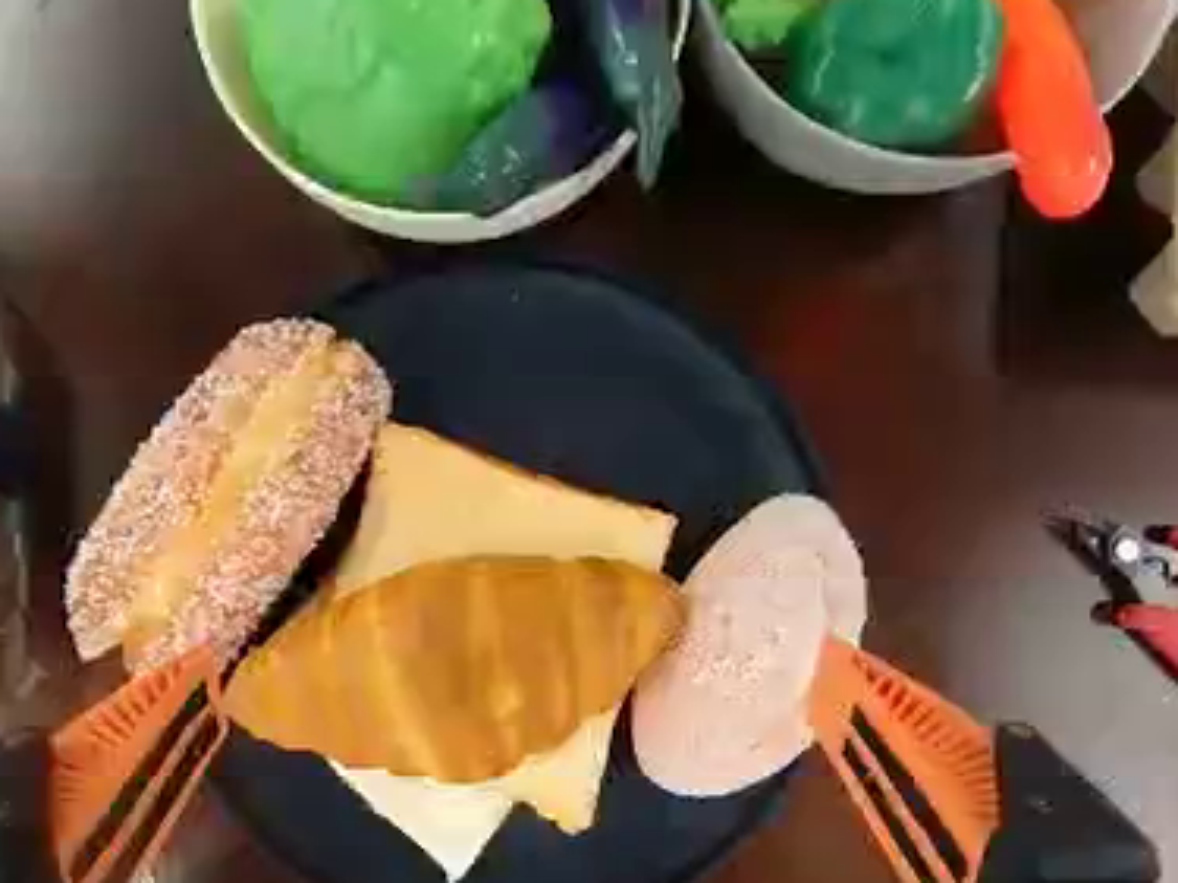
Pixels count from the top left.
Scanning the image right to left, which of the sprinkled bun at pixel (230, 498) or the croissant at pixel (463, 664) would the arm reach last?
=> the sprinkled bun
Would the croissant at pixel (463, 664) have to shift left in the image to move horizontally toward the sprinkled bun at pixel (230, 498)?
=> yes
